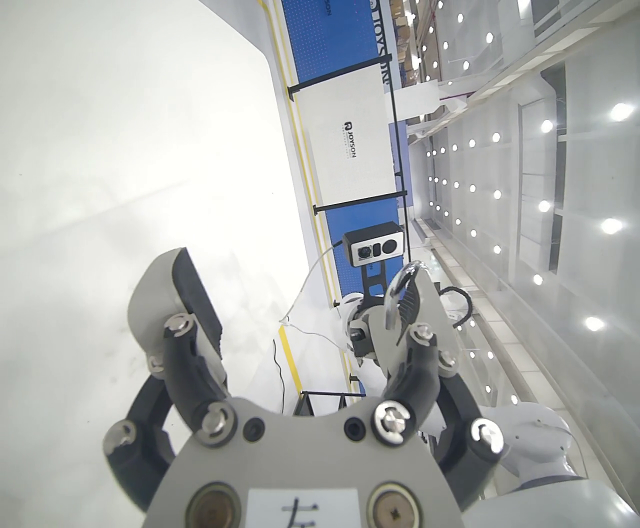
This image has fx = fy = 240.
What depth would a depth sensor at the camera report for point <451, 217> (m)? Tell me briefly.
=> By my estimate, point <451, 217> is 7.034 m from the camera.
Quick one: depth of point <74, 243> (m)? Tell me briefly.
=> The range from the camera to point <74, 243> is 0.177 m.
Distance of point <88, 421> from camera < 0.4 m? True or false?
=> True
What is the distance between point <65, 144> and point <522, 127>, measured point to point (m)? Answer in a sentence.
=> A straight line from point <65, 144> to point <522, 127> would be 6.624 m long.
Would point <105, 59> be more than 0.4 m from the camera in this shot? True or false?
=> False
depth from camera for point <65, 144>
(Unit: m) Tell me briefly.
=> The picture puts point <65, 144> at a depth of 0.172 m.
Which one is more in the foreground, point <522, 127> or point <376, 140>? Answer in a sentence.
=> From the camera's viewpoint, the closer of point <522, 127> and point <376, 140> is point <376, 140>.
